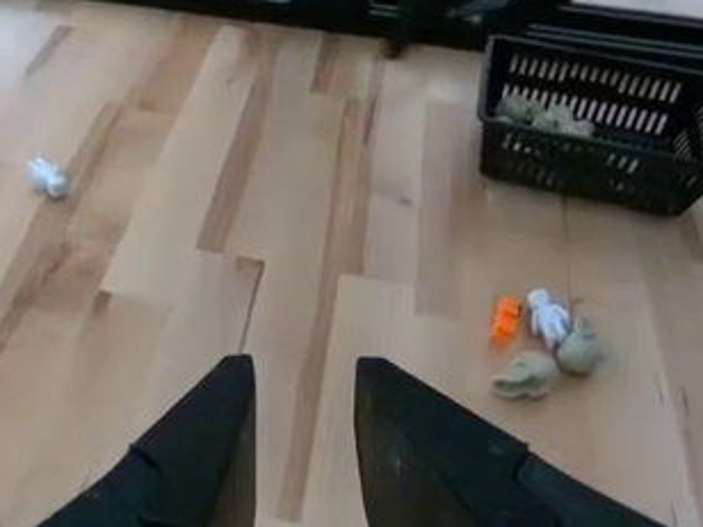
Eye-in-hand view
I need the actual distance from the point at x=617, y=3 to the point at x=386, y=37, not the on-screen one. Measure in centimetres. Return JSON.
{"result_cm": 22.9}

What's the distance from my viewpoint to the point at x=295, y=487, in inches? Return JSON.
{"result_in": 13.3}

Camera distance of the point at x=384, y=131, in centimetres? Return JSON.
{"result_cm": 53.8}

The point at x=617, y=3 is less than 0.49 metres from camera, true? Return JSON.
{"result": false}

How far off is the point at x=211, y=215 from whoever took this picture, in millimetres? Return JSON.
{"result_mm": 453}

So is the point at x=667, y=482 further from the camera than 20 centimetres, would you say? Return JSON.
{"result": true}

